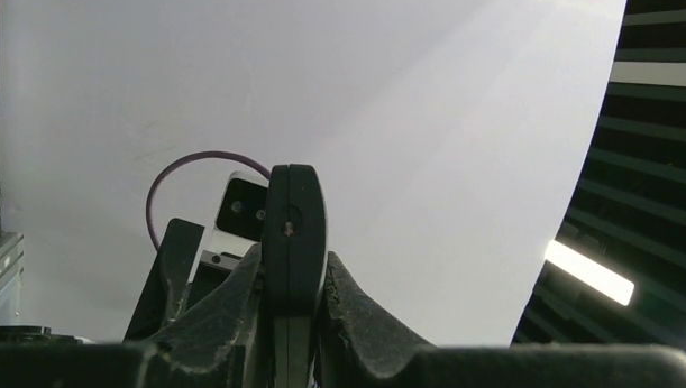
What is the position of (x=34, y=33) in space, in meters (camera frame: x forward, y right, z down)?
(0.656, -0.442, -0.231)

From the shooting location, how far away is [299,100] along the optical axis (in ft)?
2.530

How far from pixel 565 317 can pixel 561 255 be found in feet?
1.155

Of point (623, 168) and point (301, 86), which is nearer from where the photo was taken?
point (301, 86)

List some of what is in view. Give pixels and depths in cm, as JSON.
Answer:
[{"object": "remote control", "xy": [292, 216], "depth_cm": 10.6}]

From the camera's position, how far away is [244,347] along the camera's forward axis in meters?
0.073

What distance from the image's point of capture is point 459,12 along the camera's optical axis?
0.787 m

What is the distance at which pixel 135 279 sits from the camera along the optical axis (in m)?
0.794

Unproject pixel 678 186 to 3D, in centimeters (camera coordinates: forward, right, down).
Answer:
(213.0, 139.5, -3.0)

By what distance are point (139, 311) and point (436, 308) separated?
2.485 feet

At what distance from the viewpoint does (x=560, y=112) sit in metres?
0.877

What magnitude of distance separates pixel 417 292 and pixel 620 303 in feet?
5.861

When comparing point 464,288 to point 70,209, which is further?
point 464,288

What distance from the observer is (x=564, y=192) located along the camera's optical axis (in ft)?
3.041

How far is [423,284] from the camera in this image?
92.5 centimetres

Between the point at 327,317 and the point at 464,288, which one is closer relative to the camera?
the point at 327,317

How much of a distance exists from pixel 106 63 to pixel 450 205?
24.17 inches

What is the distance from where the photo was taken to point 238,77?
2.429ft
